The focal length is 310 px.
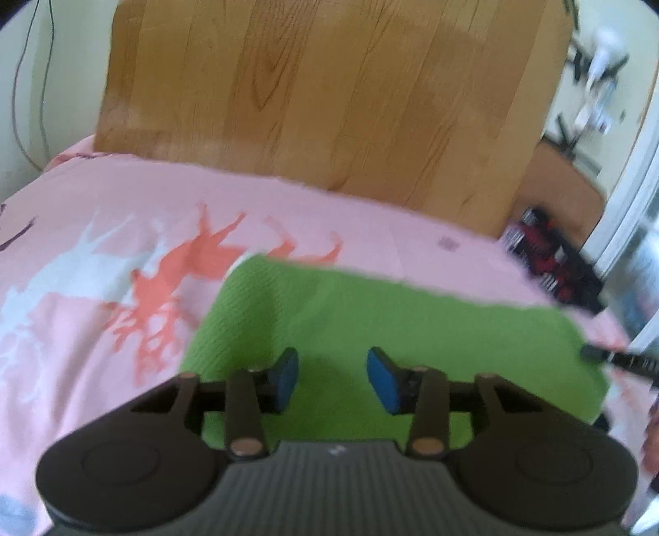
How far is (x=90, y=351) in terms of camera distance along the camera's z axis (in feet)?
0.476

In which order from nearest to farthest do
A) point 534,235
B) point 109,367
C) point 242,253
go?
point 109,367 → point 242,253 → point 534,235

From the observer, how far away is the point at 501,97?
1.251ft

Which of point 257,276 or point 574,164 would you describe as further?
point 574,164

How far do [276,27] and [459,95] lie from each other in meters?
0.292

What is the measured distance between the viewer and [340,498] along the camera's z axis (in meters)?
0.045

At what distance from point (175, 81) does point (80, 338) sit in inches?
15.32

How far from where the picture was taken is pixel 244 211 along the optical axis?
1.097ft

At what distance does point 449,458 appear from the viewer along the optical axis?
55mm

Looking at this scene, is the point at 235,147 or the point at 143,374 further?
the point at 235,147

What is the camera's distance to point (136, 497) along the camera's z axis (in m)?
0.038

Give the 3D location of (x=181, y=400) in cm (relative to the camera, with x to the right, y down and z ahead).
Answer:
(-4.4, 3.2, 7.4)

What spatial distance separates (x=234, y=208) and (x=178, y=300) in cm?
16.4

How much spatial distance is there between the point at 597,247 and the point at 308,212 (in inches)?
29.06

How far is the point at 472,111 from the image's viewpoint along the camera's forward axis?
0.397 metres

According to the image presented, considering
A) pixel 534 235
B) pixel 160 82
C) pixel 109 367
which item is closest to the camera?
pixel 109 367

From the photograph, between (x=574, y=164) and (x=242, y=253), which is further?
(x=574, y=164)

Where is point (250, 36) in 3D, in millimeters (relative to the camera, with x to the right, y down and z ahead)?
(-126, -352, 315)

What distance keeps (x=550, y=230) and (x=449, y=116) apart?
0.254m

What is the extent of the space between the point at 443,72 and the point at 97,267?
49.8cm

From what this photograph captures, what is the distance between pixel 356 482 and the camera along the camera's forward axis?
0.160 ft

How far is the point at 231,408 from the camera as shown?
7.3 cm

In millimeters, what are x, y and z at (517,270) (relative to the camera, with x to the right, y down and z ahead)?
(299, -24, 451)
